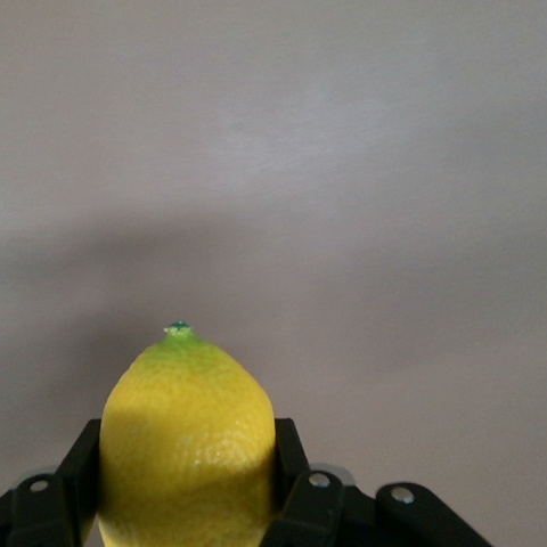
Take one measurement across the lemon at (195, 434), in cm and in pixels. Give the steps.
Actual span ≈ 5.2 cm
Edge pixels: (100, 434), (274, 434)
Span in the image = 274 − 100 = 174 px
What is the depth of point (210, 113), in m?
0.271
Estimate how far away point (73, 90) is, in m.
0.268
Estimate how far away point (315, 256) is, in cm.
28.9
